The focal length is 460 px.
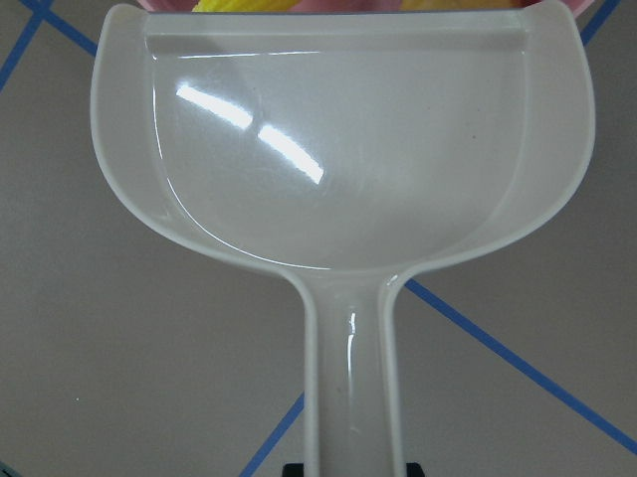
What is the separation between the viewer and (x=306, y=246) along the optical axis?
0.220m

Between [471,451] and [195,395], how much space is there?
271 millimetres

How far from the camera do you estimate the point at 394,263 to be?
0.217 m

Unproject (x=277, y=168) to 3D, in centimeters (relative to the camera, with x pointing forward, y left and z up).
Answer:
(23.0, 2.1, 3.6)

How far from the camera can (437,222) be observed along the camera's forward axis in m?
0.222

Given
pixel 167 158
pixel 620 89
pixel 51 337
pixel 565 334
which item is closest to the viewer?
pixel 167 158

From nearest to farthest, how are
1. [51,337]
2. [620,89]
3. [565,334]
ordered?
[620,89] < [565,334] < [51,337]

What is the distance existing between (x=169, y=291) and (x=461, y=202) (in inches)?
12.12

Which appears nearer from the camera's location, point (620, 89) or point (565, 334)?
point (620, 89)

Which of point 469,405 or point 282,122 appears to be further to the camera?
point 469,405

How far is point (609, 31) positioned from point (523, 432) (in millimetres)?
363

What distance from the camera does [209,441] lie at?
45.9 centimetres

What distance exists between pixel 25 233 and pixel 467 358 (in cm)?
43.2

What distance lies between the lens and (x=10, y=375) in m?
0.462

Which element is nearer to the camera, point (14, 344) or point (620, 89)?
point (620, 89)

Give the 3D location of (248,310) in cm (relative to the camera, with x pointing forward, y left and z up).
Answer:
(43.7, 6.7, -6.6)

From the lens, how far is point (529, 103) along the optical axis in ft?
0.755

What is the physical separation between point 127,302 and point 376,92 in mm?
327

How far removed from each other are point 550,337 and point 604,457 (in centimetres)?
13.1

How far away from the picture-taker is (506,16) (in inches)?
9.17

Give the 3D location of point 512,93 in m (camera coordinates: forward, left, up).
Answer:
(0.233, -0.097, 0.074)

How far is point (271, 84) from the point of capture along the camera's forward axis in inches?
9.18

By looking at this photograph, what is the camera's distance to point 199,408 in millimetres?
455
